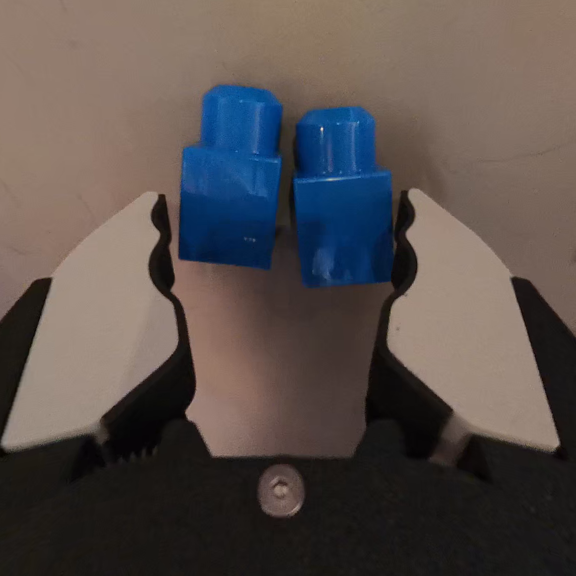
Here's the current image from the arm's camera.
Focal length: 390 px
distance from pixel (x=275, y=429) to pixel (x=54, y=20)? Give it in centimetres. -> 19.6 centimetres
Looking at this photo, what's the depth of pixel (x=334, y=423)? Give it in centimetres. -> 20.2 centimetres
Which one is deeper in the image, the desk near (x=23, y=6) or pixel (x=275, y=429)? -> pixel (x=275, y=429)
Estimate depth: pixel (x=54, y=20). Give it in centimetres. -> 12.5 centimetres
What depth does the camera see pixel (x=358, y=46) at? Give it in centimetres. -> 12.7 centimetres
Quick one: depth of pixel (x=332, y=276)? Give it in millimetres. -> 131 millimetres
